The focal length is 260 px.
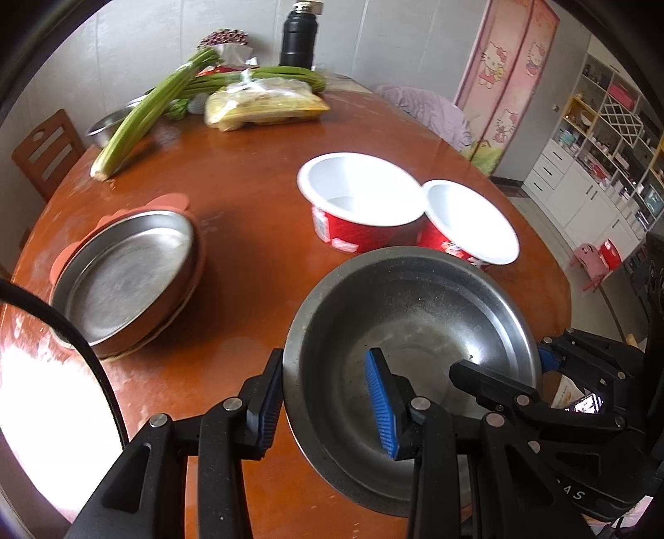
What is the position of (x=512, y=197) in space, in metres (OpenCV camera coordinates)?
(1.925, -0.968, 2.047)

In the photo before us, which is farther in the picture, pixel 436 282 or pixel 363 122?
pixel 363 122

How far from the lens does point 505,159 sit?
1.781 meters

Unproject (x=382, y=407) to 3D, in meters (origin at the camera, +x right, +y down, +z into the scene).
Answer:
(0.020, 0.044, 0.087)

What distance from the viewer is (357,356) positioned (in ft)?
0.490

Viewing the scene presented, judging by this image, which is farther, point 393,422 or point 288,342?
point 288,342

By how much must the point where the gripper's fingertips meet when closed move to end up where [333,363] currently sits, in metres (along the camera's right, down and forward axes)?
(0.003, 0.007, 0.009)

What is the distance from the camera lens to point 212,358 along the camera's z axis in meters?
0.157

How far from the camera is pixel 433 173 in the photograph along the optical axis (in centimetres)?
34.5

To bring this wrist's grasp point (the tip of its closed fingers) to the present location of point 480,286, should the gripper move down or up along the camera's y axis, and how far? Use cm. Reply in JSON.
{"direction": "up", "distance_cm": 3.7}

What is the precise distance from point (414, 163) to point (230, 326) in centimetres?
35.5

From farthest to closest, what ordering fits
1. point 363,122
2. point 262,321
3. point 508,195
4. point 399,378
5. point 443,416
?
point 508,195
point 363,122
point 262,321
point 399,378
point 443,416

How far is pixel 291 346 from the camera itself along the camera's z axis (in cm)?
11.2

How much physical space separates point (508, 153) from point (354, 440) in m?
2.677

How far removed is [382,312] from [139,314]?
0.143 metres

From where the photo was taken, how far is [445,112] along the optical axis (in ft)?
3.242

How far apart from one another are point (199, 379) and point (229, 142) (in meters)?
0.342

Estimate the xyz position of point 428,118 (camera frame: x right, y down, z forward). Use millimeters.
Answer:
(528, -915, 1058)

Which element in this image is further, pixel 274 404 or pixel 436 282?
pixel 436 282

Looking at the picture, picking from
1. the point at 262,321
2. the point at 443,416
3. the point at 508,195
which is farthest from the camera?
the point at 508,195

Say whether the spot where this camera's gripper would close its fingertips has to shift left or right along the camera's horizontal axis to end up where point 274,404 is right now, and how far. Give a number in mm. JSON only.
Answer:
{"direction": "left", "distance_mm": 21}

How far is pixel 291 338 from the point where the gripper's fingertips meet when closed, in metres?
0.027

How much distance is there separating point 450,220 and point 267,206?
0.198 m

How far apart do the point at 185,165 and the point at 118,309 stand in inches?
9.57

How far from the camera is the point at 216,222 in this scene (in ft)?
0.740

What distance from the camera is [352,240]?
0.203 m

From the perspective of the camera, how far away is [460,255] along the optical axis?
18.4 centimetres
